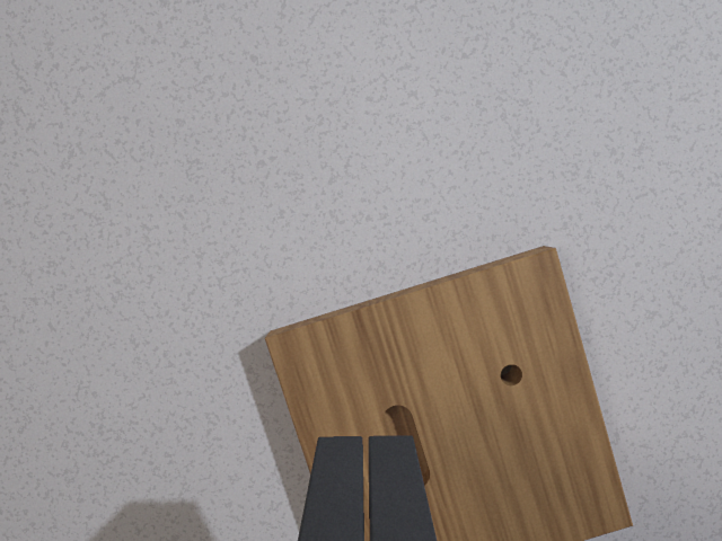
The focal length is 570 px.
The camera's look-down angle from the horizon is 84 deg.
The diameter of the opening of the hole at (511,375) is 6 millimeters.
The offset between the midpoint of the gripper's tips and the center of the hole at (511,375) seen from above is 41 millimeters.
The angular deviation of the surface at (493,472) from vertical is 90 deg.
